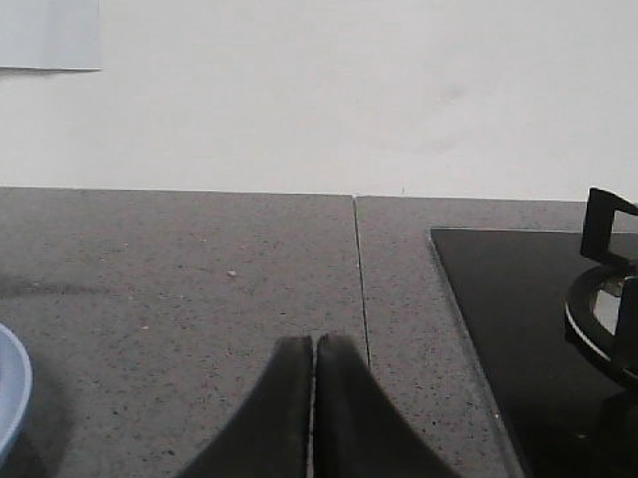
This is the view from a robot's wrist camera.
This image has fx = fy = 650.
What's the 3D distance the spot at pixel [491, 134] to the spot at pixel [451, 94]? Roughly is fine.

About 53 millimetres apart.

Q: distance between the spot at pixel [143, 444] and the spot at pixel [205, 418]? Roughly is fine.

Best guess: 30 millimetres.

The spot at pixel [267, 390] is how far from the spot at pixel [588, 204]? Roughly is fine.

I get 382 millimetres.

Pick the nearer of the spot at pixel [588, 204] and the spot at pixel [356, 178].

Looks like the spot at pixel [588, 204].

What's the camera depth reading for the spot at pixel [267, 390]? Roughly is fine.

I'd estimate 95 millimetres.

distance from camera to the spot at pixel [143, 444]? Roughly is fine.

The depth is 284 millimetres.

